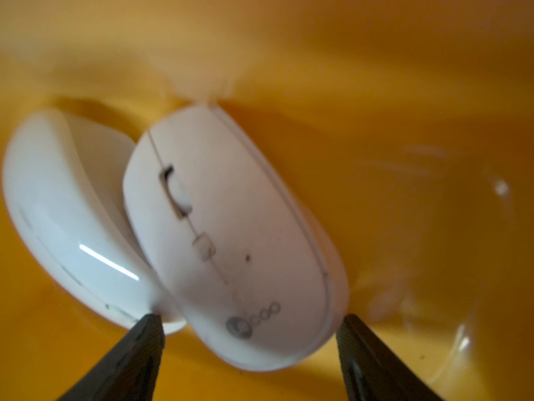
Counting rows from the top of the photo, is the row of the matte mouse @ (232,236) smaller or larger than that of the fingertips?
smaller
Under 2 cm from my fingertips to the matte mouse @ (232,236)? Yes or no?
no
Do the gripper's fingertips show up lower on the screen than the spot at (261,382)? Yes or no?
no
